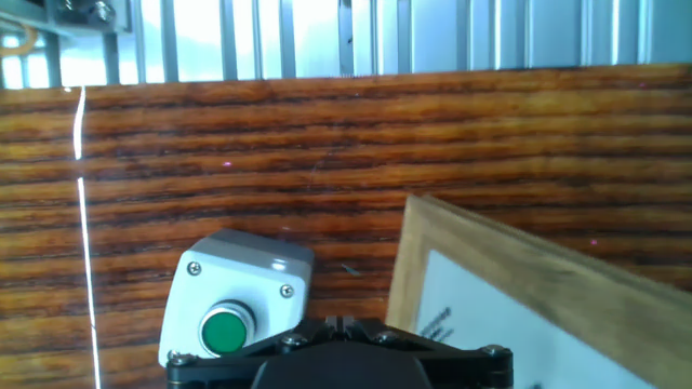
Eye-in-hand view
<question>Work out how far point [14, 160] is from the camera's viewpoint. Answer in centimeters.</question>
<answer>33.3 centimeters</answer>
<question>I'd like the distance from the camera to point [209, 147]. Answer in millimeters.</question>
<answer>334 millimeters</answer>
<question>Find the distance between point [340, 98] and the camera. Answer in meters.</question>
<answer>0.331 meters</answer>
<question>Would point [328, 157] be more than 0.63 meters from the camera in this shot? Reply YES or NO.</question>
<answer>NO</answer>
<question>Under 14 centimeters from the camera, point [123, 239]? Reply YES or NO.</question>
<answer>NO</answer>
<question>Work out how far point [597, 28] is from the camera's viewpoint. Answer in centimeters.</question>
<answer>32.8 centimeters</answer>
